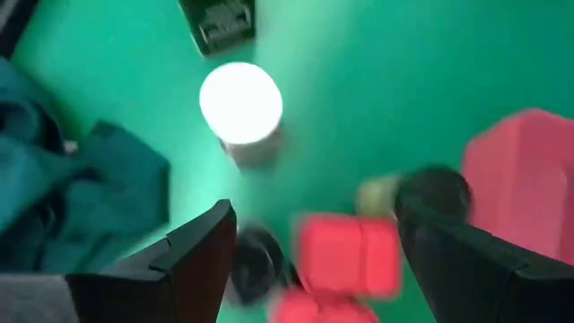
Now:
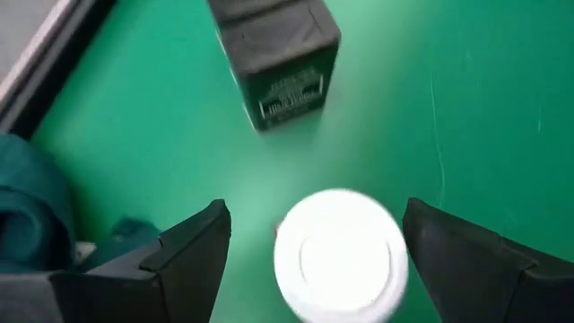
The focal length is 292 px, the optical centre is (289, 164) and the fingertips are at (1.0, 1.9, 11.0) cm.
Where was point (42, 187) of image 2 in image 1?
[31, 94]
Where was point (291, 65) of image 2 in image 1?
out of view
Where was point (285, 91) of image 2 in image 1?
[219, 17]
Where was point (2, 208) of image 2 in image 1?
[2, 101]
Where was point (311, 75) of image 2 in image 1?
[238, 5]
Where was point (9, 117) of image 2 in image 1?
out of view
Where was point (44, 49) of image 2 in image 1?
out of view
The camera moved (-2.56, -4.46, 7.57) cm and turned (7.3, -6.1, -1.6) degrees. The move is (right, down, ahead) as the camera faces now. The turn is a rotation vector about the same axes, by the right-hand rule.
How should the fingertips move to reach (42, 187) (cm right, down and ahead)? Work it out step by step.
Same point in image 1: (31, 94)
Lens distortion: small
Without the rotation = (31, 94) rotated by (-7.3, 6.1, 1.6) degrees = (88, 130)
Shift in y = 130 - 187 = -57 px
Pixels from centre = 130 - 164 = -34 px
Depth = (focal length × move down - pixels from centre × move ahead) / shift = (292 × (-4.46) - (-34) × 7.57) / (-57) = (-1302.32 - (-257.38)) / (-57) = -1044.94 / (-57) = 18.3 cm
Right of the camera ≈ -15.8 cm
Down from the camera ≈ 1.5 cm
From the fingertips = (right, down, depth) - fingertips = (-15.8, 1.5, 18.3) - (1.0, 1.9, 11.0) = (-16.8, -0.4, 7.3) cm
Would the fingertips close on that exact spot? no
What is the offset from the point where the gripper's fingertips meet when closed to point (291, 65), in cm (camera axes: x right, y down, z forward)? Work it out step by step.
Same point in image 1: out of view, so can't triangulate
Estimated depth ≈ 15.0 cm
Right of the camera = (x - centre x) × depth / focal length = (291 - 289) × 15.0 / 292 = 0.1 cm
Down from the camera = (y - centre y) × depth / focal length = (65 - 164) × 15.0 / 292 = -5.1 cm
From the fingertips = (right, down, depth) - fingertips = (0.1, -5.1, 15.0) - (1.0, 1.9, 11.0) = (-0.9, -7.0, 4.0) cm
Would the fingertips close on that exact spot? no
